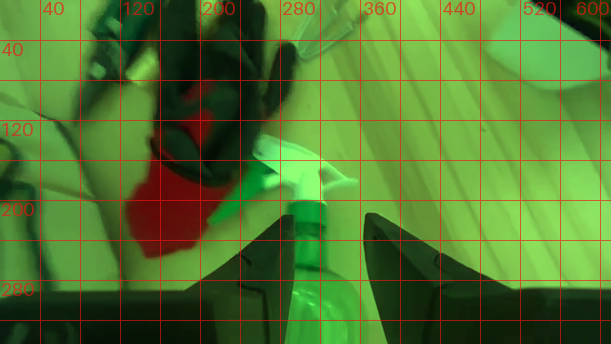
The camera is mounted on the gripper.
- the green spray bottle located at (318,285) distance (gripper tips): 3.3 in
